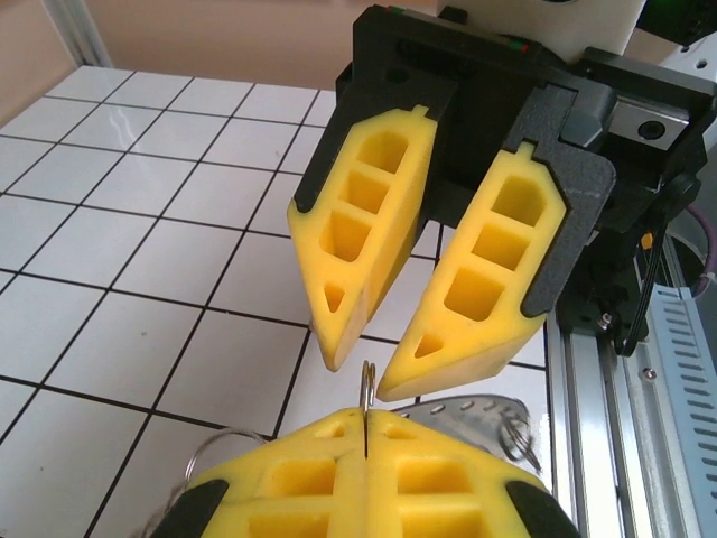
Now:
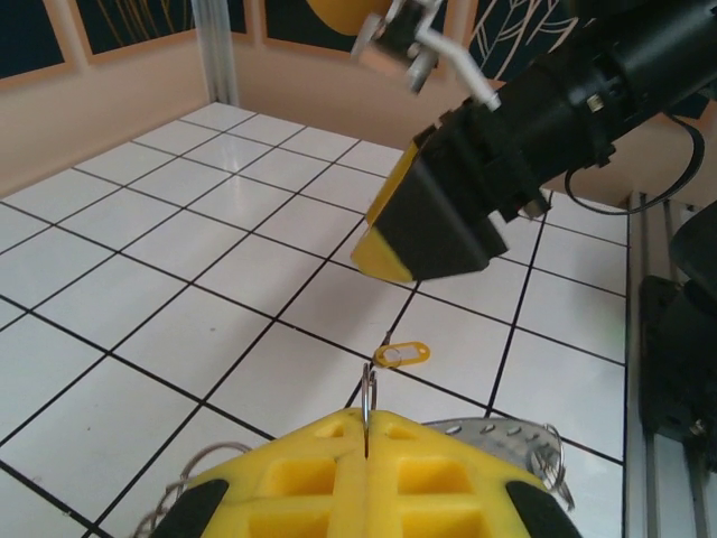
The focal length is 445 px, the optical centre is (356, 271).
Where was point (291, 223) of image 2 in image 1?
[200, 198]
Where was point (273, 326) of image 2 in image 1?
[205, 315]
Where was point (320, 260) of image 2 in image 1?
[238, 233]
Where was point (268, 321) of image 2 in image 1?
[198, 311]
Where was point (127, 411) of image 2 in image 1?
[77, 441]
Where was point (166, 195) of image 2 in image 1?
[55, 194]
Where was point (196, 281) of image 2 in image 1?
[114, 286]
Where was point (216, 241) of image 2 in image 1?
[124, 236]
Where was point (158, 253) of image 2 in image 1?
[64, 264]
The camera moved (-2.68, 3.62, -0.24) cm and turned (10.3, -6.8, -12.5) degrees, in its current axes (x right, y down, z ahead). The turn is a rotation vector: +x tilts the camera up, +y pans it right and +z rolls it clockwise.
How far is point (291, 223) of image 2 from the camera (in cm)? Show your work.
Same point in image 1: (200, 198)
Lens distortion: small
With the camera's turn undone = (200, 198) rotated by (-10.3, 6.8, 12.5) degrees = (269, 254)
Parallax in y = 254 − 223 = 31 px
Pixels from centre = 254 − 271 = -17 px
Depth = (focal length × move down − pixels from centre × move ahead) ÷ parallax = (445 × 3.62 − (-17) × (-0.24)) ÷ 31 = (1610.9 − 4.08) ÷ 31 = 1606.82 ÷ 31 = 51.8 cm
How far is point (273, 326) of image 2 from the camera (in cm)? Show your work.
Same point in image 1: (205, 315)
Lens distortion: small
With the camera's turn undone = (205, 315) rotated by (-10.3, 6.8, 12.5) degrees = (244, 366)
Parallax in y = 366 − 326 = 40 px
Pixels from centre = 366 − 271 = 95 px
Depth = (focal length × move down − pixels from centre × move ahead) ÷ parallax = (445 × 3.62 − 95 × (-0.24)) ÷ 40 = (1610.9 − (-22.8)) ÷ 40 = 1633.7 ÷ 40 = 40.8 cm
